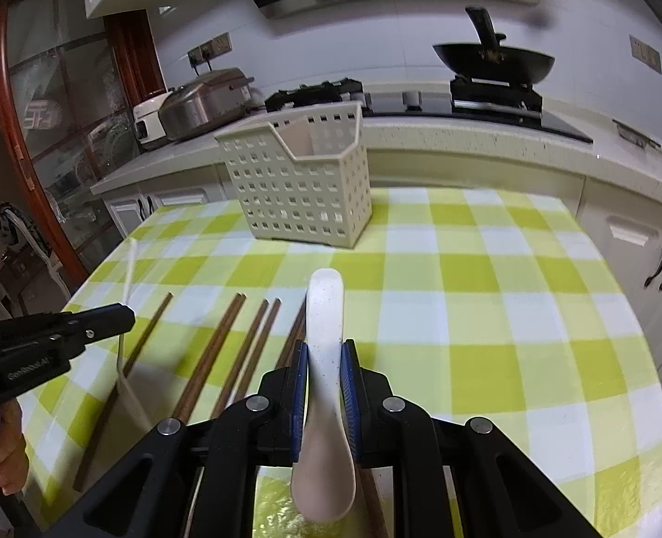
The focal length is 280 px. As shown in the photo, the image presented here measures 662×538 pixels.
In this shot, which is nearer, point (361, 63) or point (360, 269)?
point (360, 269)

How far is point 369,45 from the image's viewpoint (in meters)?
0.742

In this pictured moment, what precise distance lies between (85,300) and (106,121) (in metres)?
1.272

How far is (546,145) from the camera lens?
0.296m

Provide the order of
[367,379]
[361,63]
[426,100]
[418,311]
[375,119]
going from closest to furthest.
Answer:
[367,379] → [418,311] → [375,119] → [426,100] → [361,63]

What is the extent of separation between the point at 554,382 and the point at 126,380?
374 mm

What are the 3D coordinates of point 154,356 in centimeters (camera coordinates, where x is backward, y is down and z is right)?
(-23.2, 8.5, -17.3)

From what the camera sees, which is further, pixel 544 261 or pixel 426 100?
pixel 426 100

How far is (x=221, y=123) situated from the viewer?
820mm

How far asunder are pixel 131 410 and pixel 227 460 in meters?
0.219

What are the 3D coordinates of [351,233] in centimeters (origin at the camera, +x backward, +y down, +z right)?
(-30.4, -3.8, 2.2)

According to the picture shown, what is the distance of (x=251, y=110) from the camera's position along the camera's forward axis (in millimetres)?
937

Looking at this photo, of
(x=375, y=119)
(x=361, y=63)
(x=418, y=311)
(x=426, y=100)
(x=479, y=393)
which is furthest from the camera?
(x=361, y=63)

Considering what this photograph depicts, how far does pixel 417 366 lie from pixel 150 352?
250mm

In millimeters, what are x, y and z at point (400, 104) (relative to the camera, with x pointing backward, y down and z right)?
(-517, -347, 149)

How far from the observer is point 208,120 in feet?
2.551

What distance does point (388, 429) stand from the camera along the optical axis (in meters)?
0.071

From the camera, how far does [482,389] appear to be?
0.165m

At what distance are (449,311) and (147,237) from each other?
1.703 feet

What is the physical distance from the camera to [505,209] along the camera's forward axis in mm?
336

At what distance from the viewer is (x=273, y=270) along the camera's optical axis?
1.013ft

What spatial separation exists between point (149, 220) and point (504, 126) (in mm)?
707

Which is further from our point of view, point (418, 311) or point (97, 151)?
point (97, 151)
